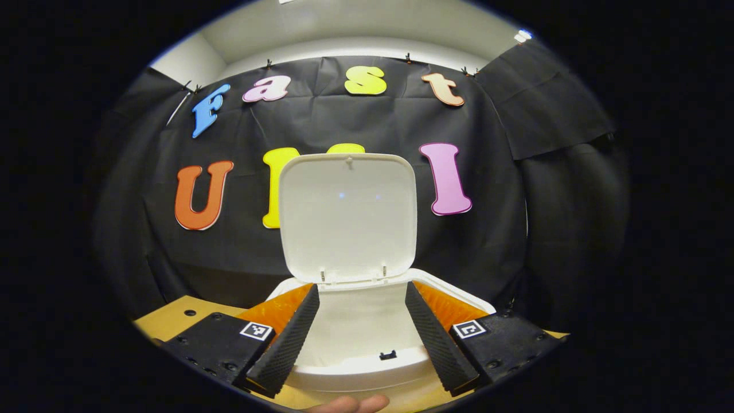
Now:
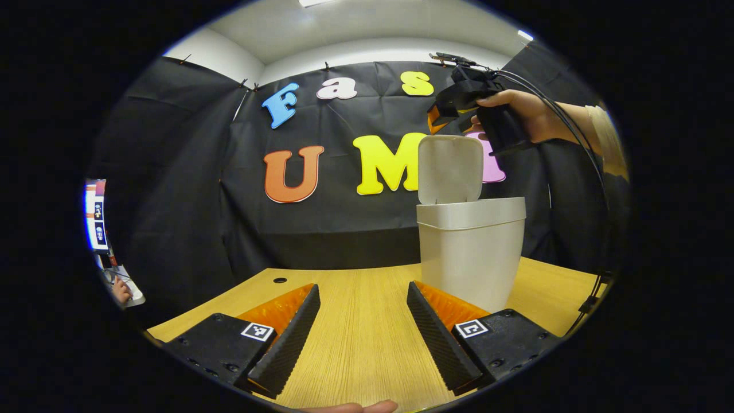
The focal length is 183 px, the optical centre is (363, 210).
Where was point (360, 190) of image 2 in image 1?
[266, 222]
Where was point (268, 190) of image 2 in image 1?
[177, 212]
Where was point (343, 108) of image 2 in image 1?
[265, 113]
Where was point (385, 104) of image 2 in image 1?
[316, 106]
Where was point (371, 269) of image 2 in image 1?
hidden
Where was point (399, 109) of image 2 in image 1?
[333, 112]
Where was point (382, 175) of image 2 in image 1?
hidden
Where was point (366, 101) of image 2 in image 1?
[295, 103]
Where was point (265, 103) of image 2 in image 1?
[195, 108]
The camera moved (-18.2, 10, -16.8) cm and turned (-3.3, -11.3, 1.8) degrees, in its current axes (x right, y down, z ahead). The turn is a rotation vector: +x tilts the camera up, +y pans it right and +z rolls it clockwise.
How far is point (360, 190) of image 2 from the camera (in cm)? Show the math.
In image 1: (266, 222)
Lens distortion: too large to triangulate
Depth by eye ~ 69.2 cm
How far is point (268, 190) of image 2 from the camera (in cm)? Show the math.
In image 1: (177, 212)
Lens distortion: too large to triangulate
Depth by eye ~ 69.6 cm
